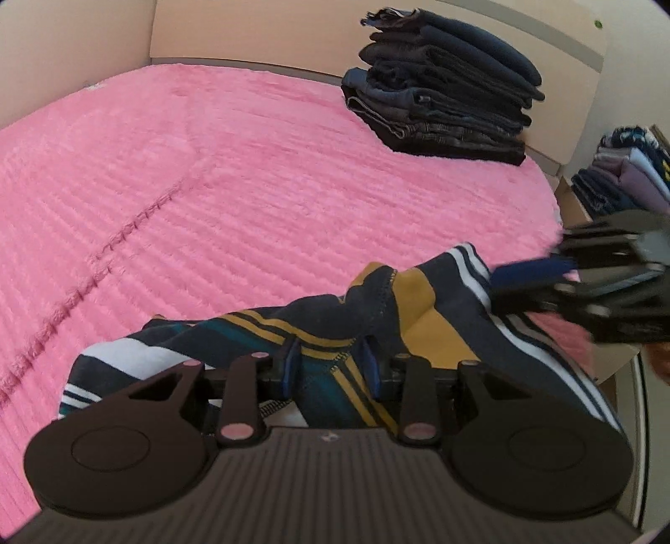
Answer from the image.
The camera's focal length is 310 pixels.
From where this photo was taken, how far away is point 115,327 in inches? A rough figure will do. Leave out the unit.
8
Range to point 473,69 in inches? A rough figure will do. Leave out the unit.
14
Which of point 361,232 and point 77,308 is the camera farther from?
point 361,232
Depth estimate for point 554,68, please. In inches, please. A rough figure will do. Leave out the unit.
18
